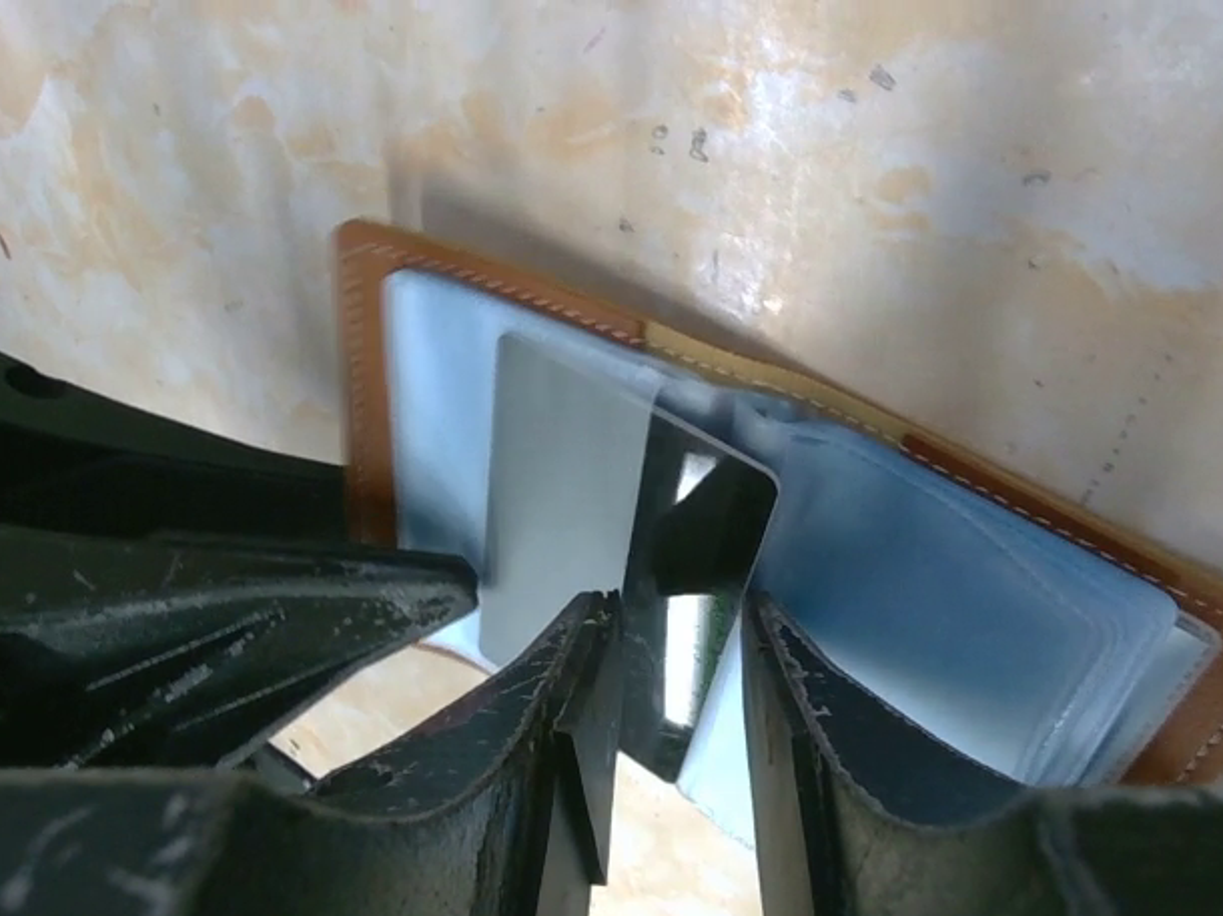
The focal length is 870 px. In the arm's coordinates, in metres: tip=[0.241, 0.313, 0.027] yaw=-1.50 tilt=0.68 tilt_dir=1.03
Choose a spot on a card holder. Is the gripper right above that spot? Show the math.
Card holder: at (1221, 662)
Spot straight below the gripper: (689, 595)
Offset right in the image ~ 0.079 m
Offset up in the image ~ 0.015 m (as if seen from straight overhead; perspective puts the point's pixel below the landing spot)
Image right, in the arm's axes = (cos(yaw), sin(yaw)) = (cos(-1.50), sin(-1.50)) = (0.071, -0.997)
Image up, in the arm's axes = (-sin(yaw), cos(yaw)) = (0.997, 0.071)
Move = offset right * image right + offset up * image up = 0.079 * (0.071, -0.997) + 0.015 * (0.997, 0.071) = (0.021, -0.078) m
Goal = tip + move = (0.241, 0.313) + (0.021, -0.078) = (0.262, 0.235) m
Length of the move = sqrt(0.021**2 + (-0.078)**2) = 0.081 m
Lined up (within 0.02 m)? 0.081 >= 0.02, so no
